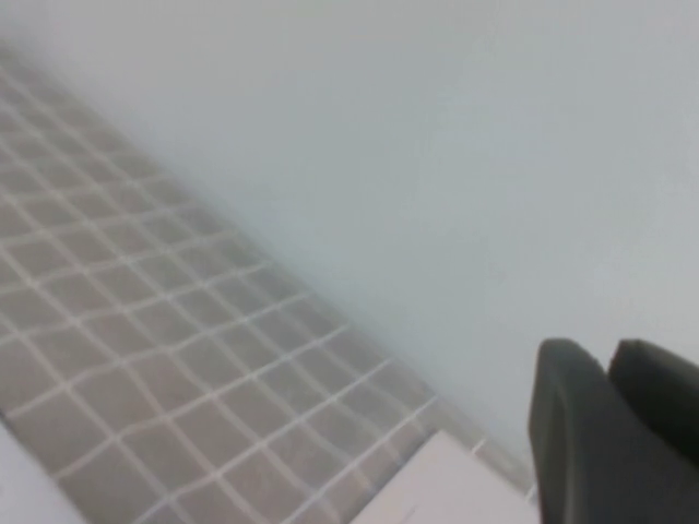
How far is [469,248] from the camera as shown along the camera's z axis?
476mm

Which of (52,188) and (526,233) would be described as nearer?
(526,233)

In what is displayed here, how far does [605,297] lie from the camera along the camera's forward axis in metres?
0.428

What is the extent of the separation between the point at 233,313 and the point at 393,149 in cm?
17.4

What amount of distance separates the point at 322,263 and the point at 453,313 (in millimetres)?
126

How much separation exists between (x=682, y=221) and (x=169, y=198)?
1.380 ft

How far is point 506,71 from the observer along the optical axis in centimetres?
42.8

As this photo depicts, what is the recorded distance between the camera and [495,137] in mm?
444

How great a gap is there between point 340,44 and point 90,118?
0.315m

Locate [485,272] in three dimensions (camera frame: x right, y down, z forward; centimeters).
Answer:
(10.4, 0.2, 47.3)

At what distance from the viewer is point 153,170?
0.640m

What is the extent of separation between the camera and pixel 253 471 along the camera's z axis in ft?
1.282

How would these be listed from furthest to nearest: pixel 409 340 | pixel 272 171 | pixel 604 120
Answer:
pixel 272 171, pixel 409 340, pixel 604 120

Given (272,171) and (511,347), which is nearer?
(511,347)

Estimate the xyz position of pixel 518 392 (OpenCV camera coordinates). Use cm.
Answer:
(12.9, 9.0, 48.3)

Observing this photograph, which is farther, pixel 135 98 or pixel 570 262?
pixel 135 98

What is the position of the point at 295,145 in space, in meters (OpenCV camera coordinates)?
(-0.038, -0.103, 0.548)

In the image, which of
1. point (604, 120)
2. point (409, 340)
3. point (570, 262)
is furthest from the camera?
point (409, 340)

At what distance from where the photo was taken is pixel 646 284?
41.1cm

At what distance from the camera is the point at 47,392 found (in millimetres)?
376

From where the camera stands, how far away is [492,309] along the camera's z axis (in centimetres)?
47.8

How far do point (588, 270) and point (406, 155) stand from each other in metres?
0.151

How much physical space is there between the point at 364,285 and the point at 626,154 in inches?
8.86
